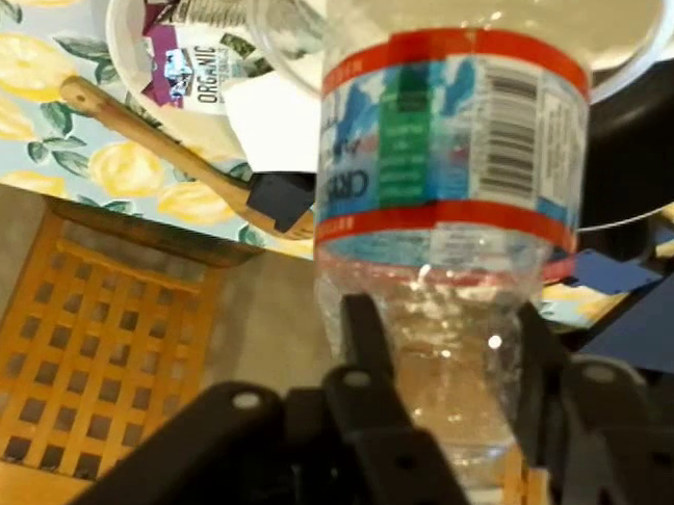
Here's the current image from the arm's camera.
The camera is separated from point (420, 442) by 10 centimeters.
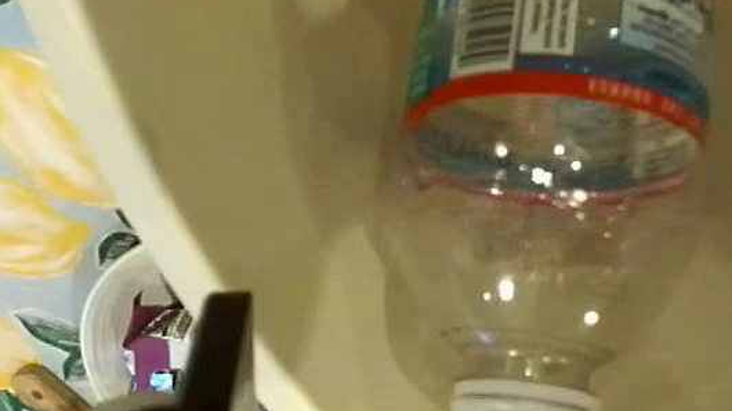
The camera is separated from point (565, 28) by 18 centimeters.
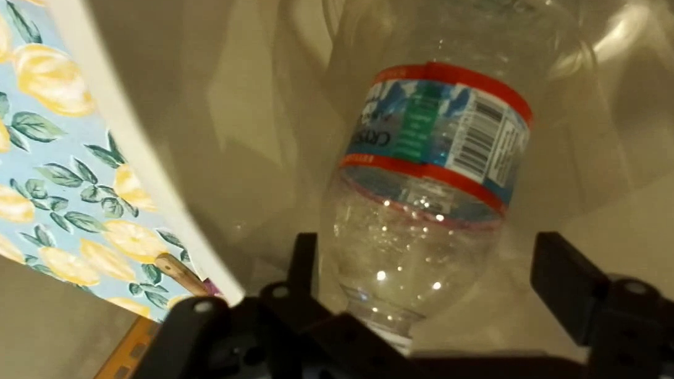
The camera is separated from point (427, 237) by 14 centimeters.
